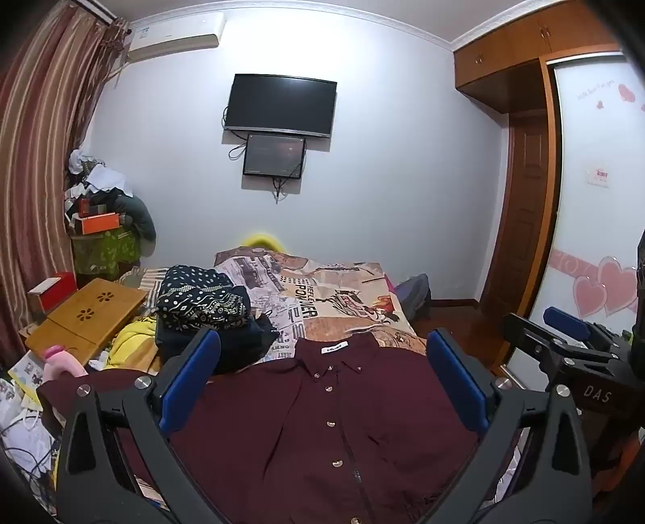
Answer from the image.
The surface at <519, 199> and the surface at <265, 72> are 92.3 in apart.
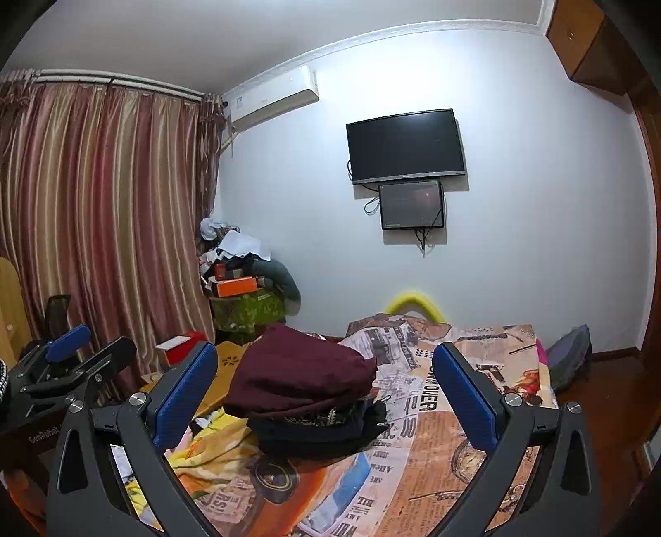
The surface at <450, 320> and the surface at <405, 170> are 39.1 in apart.
